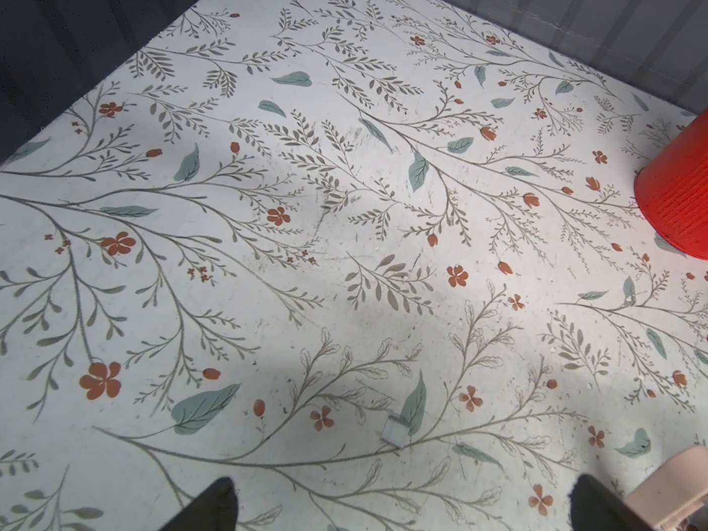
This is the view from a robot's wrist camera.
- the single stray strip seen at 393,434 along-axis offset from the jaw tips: 76 mm
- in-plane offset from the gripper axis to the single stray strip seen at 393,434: left 4 mm, then down 58 mm
